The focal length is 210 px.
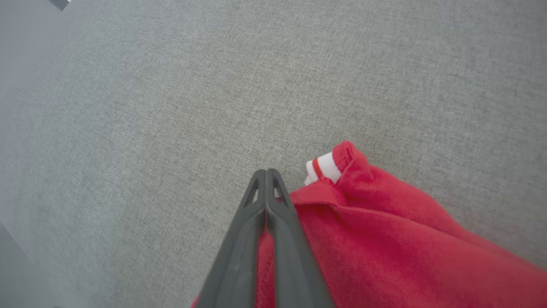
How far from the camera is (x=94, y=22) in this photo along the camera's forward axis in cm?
26.8

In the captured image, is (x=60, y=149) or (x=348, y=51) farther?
(x=60, y=149)

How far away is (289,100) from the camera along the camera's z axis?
0.144 m

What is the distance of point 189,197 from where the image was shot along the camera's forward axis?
15.0 cm

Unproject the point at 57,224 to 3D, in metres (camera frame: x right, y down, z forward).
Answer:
(-0.206, 0.052, 0.191)

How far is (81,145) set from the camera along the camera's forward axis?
20.4 cm

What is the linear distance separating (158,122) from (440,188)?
200 mm

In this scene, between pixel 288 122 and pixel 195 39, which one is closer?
pixel 288 122

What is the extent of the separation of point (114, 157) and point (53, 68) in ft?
0.736

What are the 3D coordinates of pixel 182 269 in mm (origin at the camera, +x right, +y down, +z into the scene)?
(-62, 67, 141)

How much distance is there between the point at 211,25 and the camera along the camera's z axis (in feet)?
0.619

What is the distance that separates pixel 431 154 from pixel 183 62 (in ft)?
0.655

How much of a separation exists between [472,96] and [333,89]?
77 mm

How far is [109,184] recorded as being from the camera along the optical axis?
0.587 ft

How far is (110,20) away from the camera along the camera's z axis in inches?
9.85

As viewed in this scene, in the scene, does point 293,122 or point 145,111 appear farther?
point 145,111

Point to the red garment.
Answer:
(385, 239)

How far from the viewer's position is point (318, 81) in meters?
0.142
